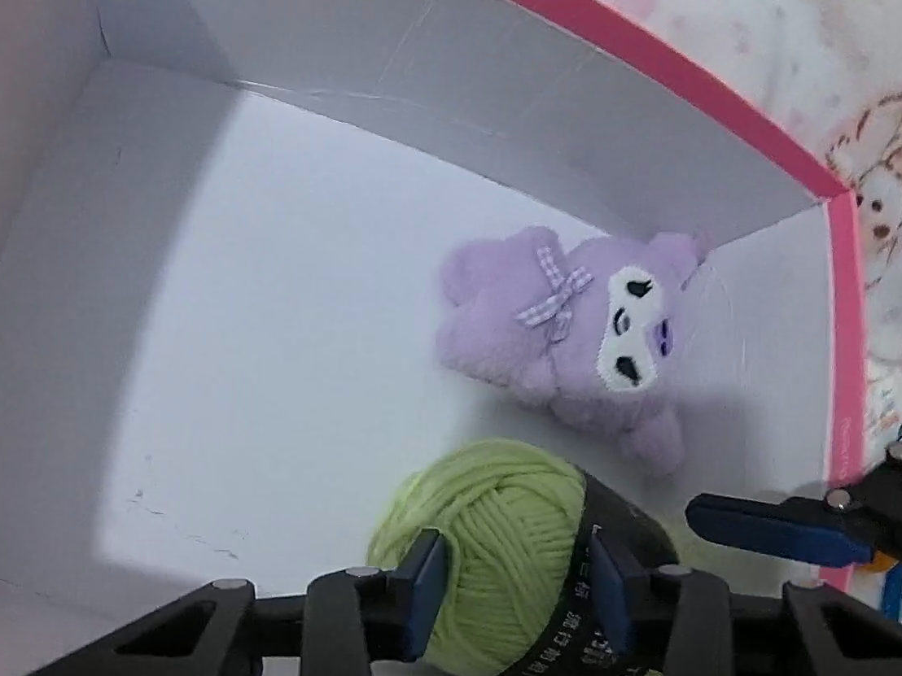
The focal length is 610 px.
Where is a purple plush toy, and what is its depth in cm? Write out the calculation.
Position in the image: (575, 329)
Edge pixels: (438, 332), (673, 354)
Span in the image = sqrt((673 - 438)**2 + (354 - 332)**2) = 236 px
True span ~ 8.9 cm
Distance from the camera = focal length * true span / span in the image = 610 * 8.9 / 236 = 23.0 cm
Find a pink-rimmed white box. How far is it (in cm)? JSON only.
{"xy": [172, 161], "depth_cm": 18.0}
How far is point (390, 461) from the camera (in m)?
0.207
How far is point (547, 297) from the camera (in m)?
0.209
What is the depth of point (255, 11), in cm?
14.3
